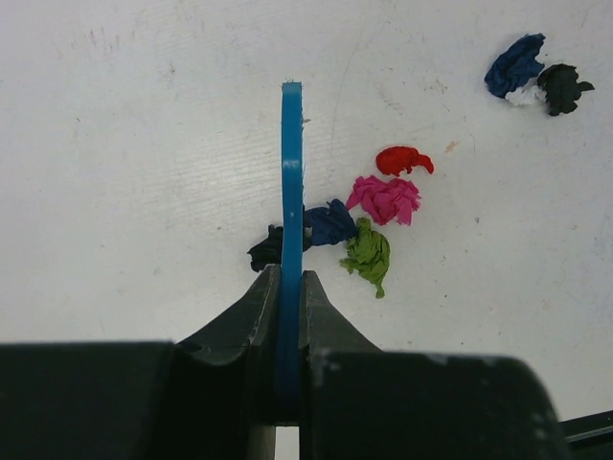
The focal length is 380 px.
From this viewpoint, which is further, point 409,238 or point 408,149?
point 409,238

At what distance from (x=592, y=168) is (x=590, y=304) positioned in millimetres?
131

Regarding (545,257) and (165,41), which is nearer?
(165,41)

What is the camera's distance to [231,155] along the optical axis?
341 mm

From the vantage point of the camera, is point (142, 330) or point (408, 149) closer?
point (408, 149)

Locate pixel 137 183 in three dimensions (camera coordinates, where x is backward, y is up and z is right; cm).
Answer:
(-34.3, 4.6, -15.3)

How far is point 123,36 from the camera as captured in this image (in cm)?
32.8

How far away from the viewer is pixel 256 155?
0.341 meters

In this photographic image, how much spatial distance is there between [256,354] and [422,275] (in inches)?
12.27

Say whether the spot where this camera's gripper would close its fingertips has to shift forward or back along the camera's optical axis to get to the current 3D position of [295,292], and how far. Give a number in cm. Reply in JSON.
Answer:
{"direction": "back", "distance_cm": 3.3}

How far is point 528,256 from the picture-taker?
1.168ft

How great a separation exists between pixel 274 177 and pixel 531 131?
9.43 inches

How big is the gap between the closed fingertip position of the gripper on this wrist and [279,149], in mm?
215

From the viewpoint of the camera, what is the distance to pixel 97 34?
1.073ft

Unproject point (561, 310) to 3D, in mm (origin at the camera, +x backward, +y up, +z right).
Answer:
(-363, -74, 250)

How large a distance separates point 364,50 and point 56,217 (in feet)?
1.047

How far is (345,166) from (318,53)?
4.02 inches

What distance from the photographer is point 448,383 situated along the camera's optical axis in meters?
0.032

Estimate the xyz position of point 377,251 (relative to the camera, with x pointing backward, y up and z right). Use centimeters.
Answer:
(-33.9, -1.5, 6.6)

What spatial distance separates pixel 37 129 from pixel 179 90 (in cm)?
13.4

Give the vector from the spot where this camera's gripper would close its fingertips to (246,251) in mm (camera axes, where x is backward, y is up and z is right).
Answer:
(-202, 1, -49)

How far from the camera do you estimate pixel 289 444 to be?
3.13 inches

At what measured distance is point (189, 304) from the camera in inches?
14.02

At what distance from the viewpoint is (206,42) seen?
0.330 metres

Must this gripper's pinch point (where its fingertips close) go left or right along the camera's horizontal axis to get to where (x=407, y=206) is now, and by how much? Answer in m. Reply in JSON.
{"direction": "right", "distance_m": 0.093}
